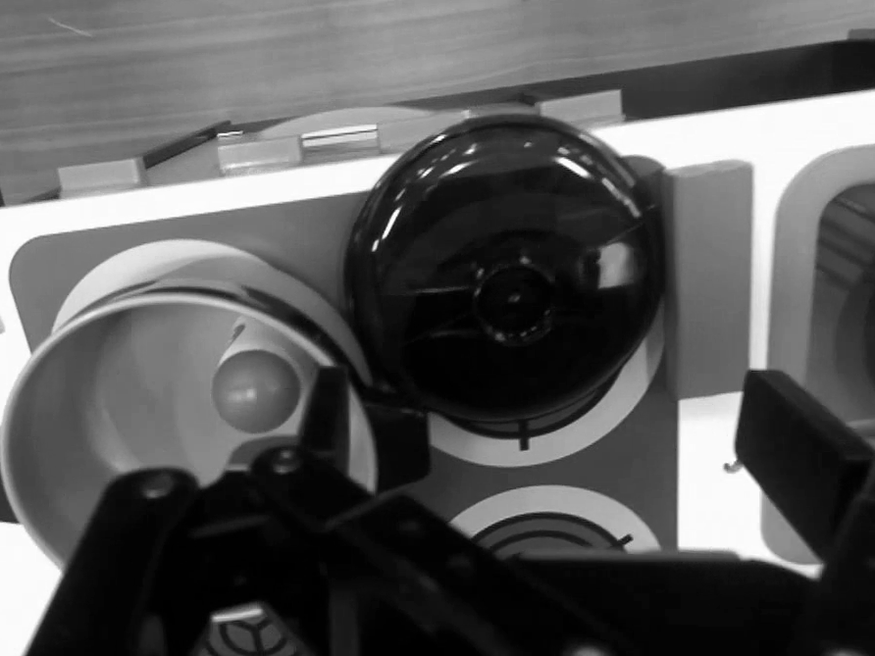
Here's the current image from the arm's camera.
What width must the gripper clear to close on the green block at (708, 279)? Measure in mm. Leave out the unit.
31

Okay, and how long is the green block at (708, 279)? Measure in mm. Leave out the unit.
92

